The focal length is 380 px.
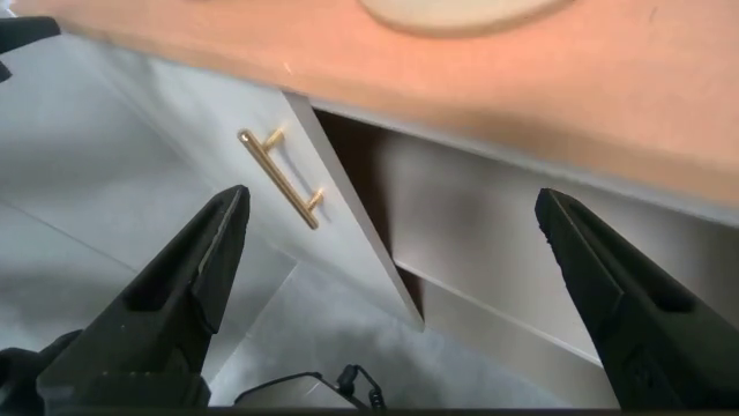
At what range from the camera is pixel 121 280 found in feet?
2.436

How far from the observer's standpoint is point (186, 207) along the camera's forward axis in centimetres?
77.5

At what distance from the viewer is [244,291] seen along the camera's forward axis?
100.1 centimetres

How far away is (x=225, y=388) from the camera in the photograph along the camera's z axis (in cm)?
103.7

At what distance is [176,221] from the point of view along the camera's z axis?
771 millimetres

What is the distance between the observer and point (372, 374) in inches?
35.15

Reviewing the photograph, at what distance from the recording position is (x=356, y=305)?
980 millimetres
